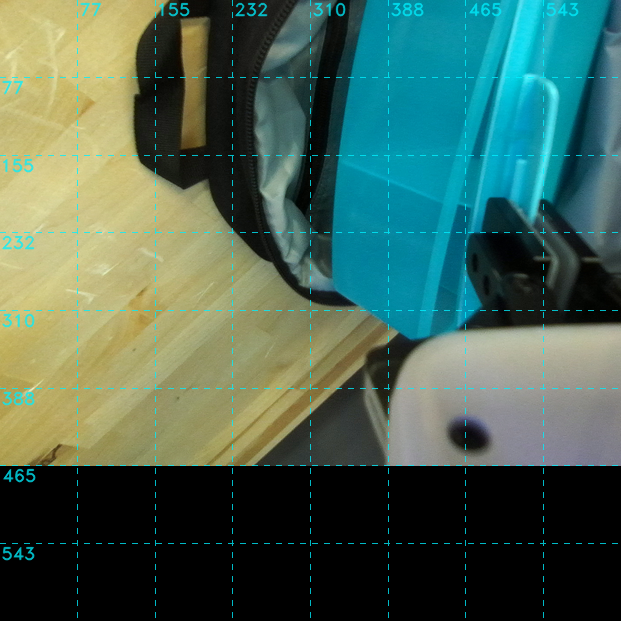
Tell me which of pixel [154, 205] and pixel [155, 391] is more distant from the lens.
Pixel [155, 391].

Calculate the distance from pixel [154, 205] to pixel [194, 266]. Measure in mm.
Approximately 62 mm.

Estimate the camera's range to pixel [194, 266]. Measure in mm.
Somewhere near 345 mm.

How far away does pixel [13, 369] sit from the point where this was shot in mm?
Somewhere near 325 mm.

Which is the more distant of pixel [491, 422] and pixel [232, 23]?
Pixel [232, 23] is more distant.

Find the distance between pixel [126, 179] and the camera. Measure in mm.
About 285 mm.

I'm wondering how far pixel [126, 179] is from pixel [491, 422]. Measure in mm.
Close to 264 mm.

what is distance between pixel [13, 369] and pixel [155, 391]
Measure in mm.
approx 112 mm

